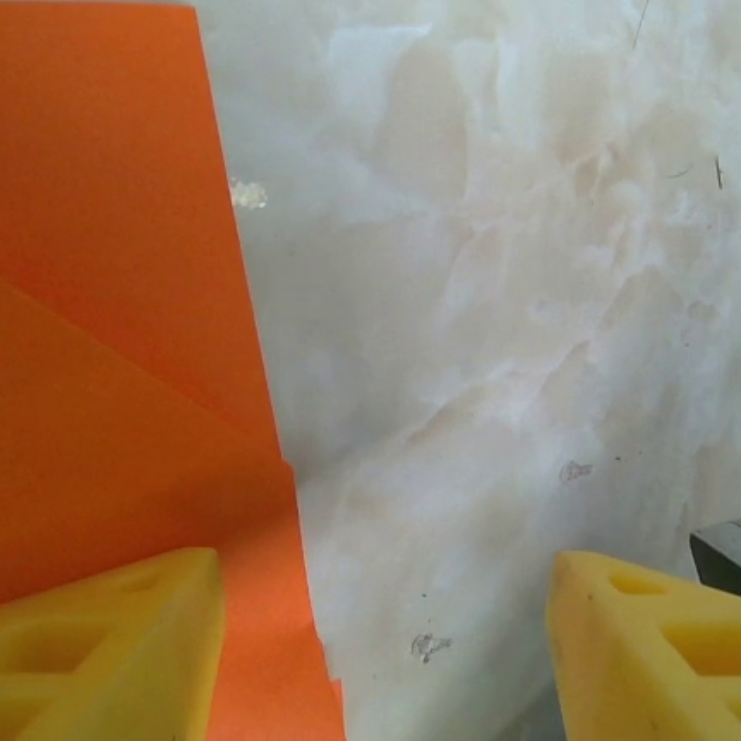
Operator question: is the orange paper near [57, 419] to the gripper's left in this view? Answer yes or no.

Yes

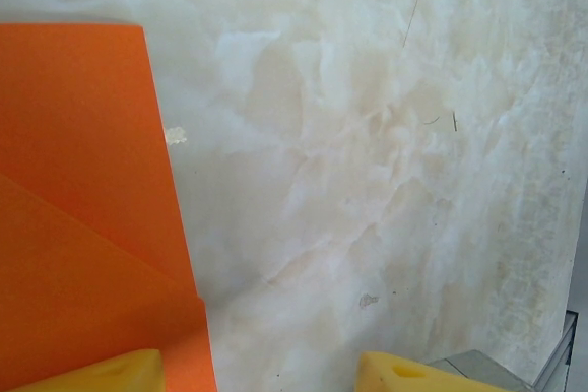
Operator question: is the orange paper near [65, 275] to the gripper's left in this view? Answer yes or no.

Yes

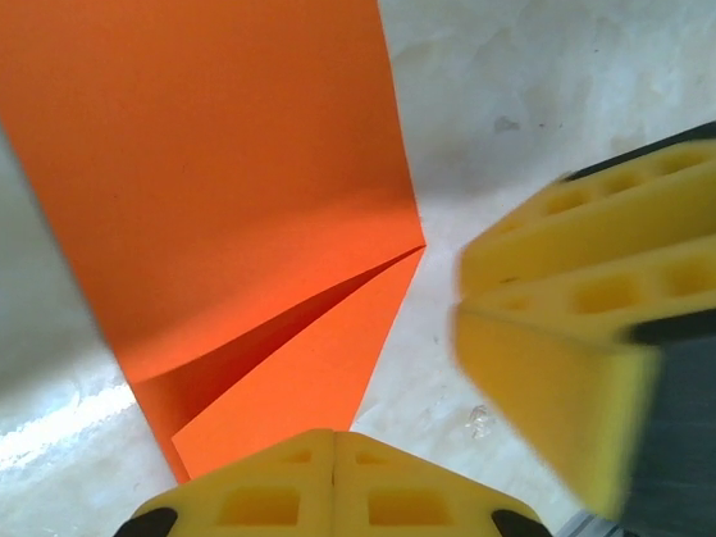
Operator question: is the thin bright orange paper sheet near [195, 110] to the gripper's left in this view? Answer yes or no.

Yes

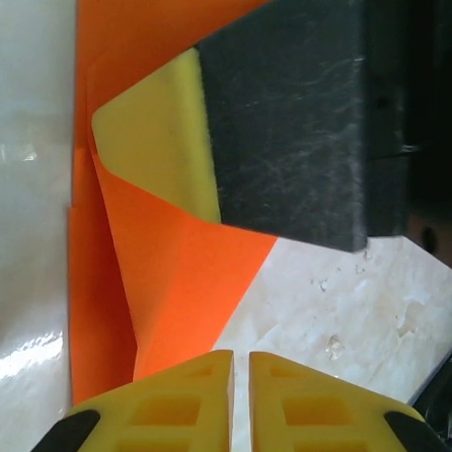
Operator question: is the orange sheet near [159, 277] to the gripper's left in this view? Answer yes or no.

Yes

